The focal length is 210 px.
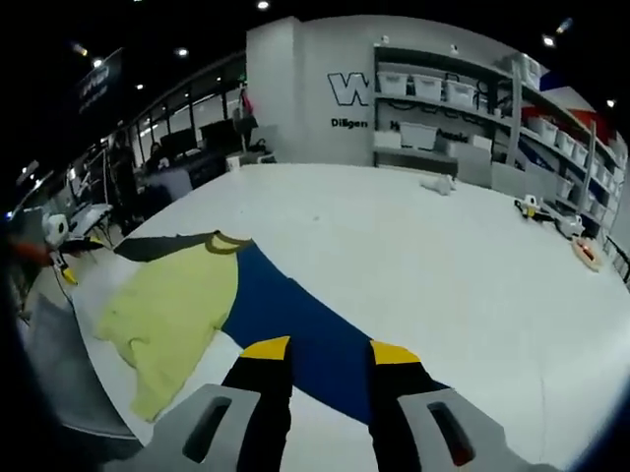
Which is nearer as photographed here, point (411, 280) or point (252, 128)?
point (411, 280)

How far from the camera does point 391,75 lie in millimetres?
1404

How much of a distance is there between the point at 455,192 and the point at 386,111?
1944 mm

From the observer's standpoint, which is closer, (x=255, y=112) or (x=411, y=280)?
(x=411, y=280)

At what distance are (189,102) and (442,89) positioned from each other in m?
4.663

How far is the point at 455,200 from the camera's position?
657 mm

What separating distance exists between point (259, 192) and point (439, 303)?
0.680 meters

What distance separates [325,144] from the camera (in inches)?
98.33

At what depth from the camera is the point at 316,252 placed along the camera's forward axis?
42.1 cm

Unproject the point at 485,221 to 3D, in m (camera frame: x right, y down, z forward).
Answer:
(0.509, -0.077, 0.522)

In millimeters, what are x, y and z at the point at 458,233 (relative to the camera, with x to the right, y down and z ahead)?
(345, -32, 469)

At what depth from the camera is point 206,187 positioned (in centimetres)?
86.4

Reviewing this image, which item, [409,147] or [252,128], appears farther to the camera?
[252,128]

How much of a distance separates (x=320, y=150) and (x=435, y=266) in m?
2.567

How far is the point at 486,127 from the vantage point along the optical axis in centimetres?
170.5

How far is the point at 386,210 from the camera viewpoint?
1.863 ft

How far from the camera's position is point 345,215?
1.801ft
